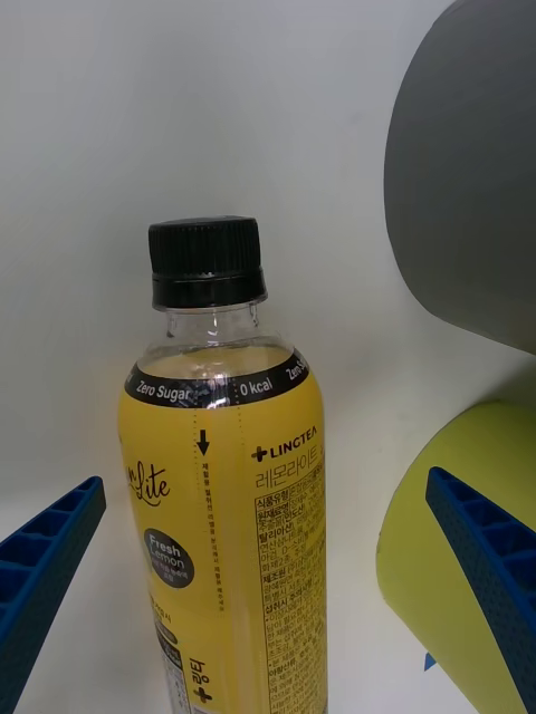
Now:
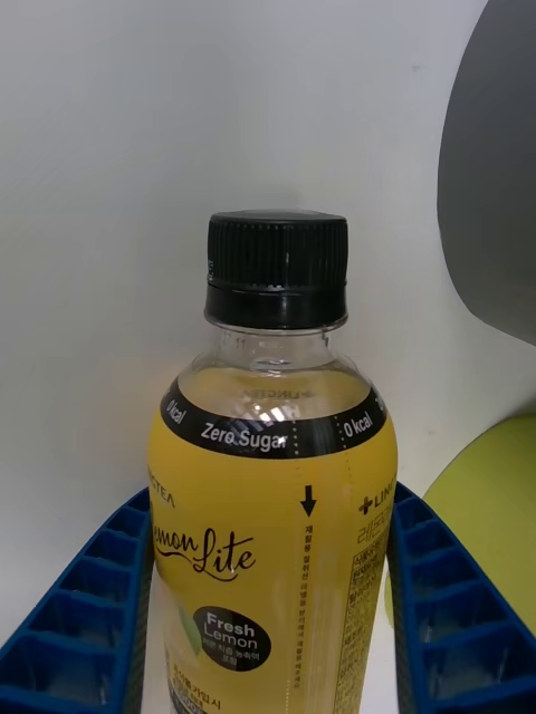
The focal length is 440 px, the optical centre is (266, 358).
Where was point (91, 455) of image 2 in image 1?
[112, 441]
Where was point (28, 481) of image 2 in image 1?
[64, 463]
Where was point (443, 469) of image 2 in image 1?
[420, 453]
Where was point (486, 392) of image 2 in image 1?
[451, 382]
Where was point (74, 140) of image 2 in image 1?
[92, 197]
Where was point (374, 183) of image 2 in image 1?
[330, 211]
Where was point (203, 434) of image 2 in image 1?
moved
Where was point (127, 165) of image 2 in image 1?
[132, 213]
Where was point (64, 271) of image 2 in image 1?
[87, 295]
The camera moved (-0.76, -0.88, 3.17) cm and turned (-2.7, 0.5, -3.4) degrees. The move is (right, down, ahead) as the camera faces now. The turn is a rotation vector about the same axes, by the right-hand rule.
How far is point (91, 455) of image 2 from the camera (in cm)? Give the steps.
Same point in image 1: (112, 441)
Lens distortion: small
Without the rotation = (112, 441) rotated by (2.7, -0.5, 3.4) degrees = (105, 411)
Disparity in y = 411 - 455 = -44 px
Pixels from centre = 411 - 358 = 53 px
Depth = (focal length * move down - pixels from centre * move ahead) / disparity = (440 * (-0.88) - 53 * 3.17) / (-44) = (-387.2 - 168.01) / (-44) = -555.21 / (-44) = 12.6 cm
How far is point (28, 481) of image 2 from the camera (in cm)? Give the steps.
Same point in image 1: (64, 463)
Lens distortion: small
Without the rotation = (64, 463) rotated by (2.7, -0.5, 3.4) degrees = (56, 430)
Disparity in y = 430 - 481 = -51 px
Pixels from centre = 430 - 358 = 72 px
Depth = (focal length * move down - pixels from centre * move ahead) / disparity = (440 * (-0.88) - 72 * 3.17) / (-51) = (-387.2 - 228.24) / (-51) = -615.44 / (-51) = 12.1 cm
